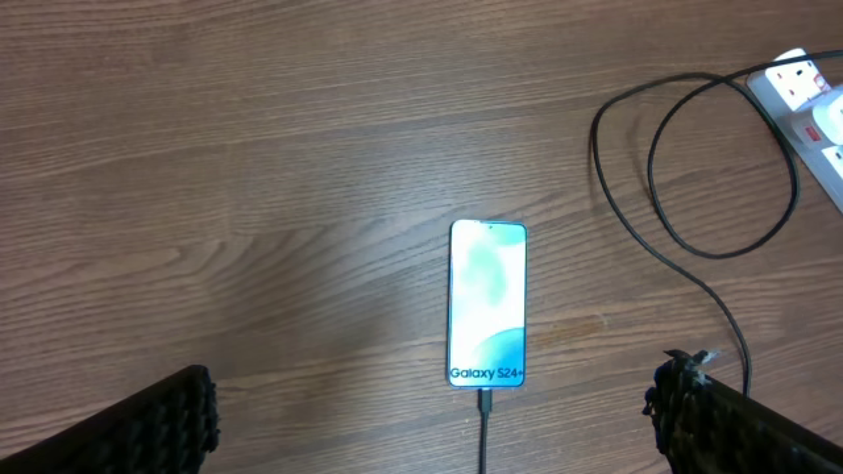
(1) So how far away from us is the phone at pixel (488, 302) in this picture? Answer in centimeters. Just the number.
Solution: 41.2
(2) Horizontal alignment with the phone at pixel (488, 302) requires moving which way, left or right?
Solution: right
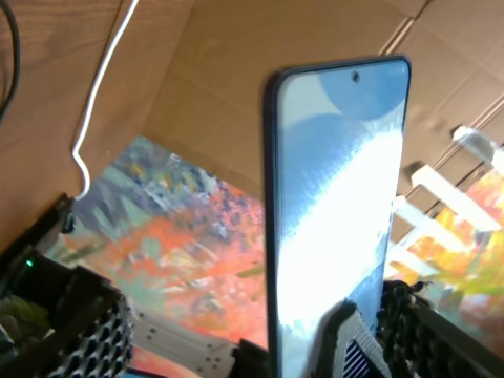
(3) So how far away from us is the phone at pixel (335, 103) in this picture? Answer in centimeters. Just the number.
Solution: 11.5
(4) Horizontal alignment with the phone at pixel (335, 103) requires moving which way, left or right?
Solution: right
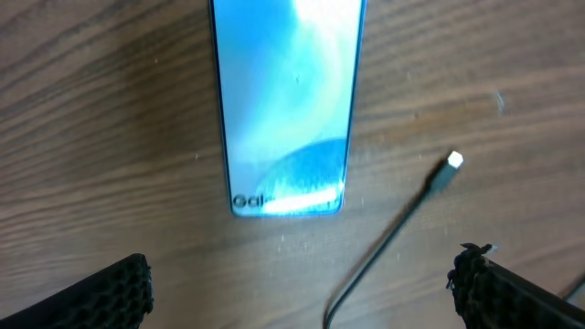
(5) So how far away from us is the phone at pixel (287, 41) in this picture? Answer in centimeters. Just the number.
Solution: 15.1
